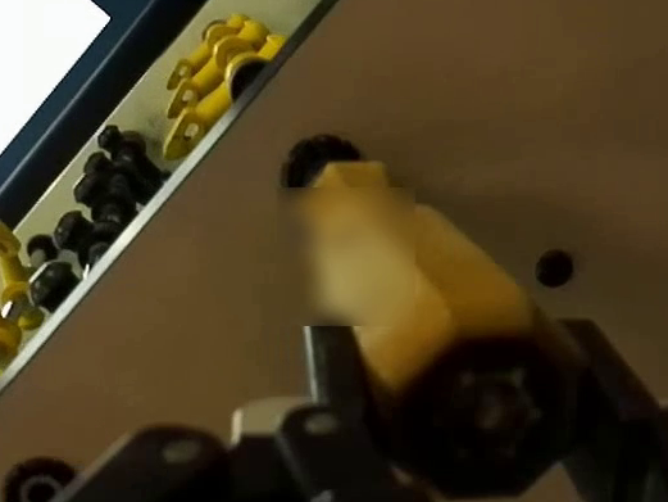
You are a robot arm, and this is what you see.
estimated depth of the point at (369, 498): 103 mm.
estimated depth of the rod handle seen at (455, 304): 144 mm.
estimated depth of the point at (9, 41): 2963 mm.
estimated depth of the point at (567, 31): 308 mm.
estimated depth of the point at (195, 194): 300 mm.
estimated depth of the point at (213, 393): 316 mm.
